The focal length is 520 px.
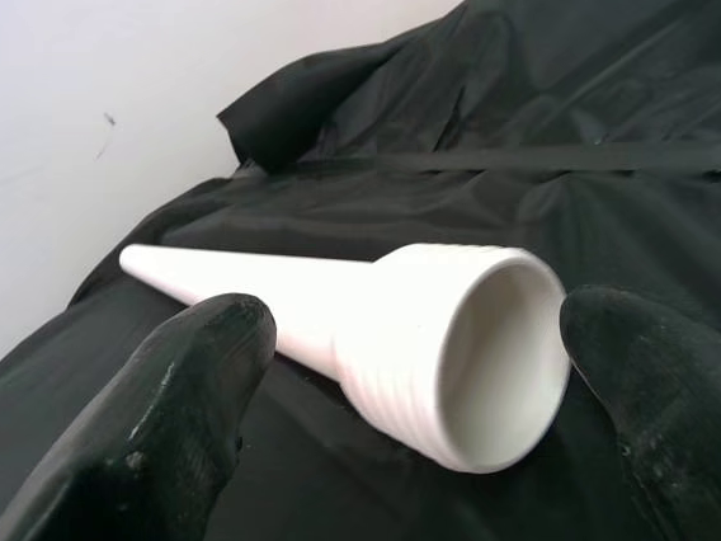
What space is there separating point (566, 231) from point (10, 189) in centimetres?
49.8

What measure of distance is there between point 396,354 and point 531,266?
0.116 ft

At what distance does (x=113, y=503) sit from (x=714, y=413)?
70 mm

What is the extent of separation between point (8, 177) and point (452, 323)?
51.2 cm

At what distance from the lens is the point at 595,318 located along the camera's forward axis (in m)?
0.089

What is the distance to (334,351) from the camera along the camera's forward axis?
134 millimetres

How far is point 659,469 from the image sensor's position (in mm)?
71

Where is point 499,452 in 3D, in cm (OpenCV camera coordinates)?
(3.1, 4.0, 11.3)

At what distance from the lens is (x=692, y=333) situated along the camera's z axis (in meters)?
0.070

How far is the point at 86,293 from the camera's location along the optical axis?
0.515 meters

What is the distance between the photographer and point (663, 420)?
0.070 metres

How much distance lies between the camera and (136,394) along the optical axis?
0.210 feet

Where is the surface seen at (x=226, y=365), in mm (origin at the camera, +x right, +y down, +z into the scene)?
(-20, 14, 80)

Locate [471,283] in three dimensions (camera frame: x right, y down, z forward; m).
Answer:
(0.023, 0.003, 0.106)

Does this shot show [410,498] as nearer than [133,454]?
No

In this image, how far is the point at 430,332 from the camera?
104 millimetres

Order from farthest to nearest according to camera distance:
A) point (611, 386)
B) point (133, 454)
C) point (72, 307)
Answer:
1. point (72, 307)
2. point (611, 386)
3. point (133, 454)

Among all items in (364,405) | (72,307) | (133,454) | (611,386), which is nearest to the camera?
(133,454)

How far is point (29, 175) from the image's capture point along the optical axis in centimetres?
48.2

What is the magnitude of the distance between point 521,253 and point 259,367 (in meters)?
0.060

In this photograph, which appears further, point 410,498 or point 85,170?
point 85,170

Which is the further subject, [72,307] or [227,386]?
[72,307]

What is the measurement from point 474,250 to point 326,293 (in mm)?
48
